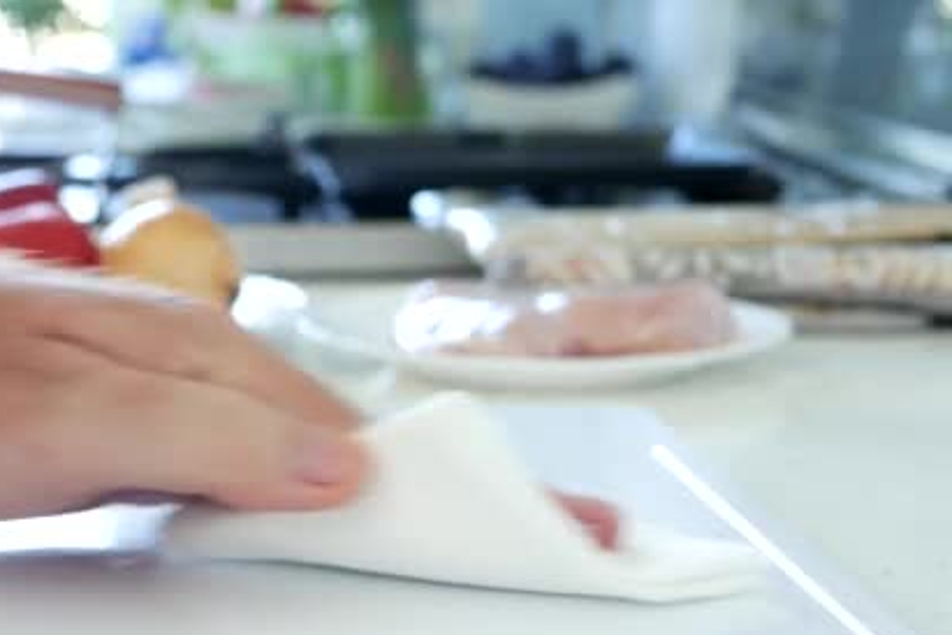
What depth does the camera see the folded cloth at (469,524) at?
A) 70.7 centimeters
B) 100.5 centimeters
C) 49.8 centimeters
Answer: B
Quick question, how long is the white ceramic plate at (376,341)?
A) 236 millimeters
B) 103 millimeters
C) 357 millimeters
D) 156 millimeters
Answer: A
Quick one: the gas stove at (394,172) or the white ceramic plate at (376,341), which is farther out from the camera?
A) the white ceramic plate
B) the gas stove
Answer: B
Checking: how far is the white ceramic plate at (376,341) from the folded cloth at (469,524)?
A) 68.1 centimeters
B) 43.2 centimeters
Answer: B
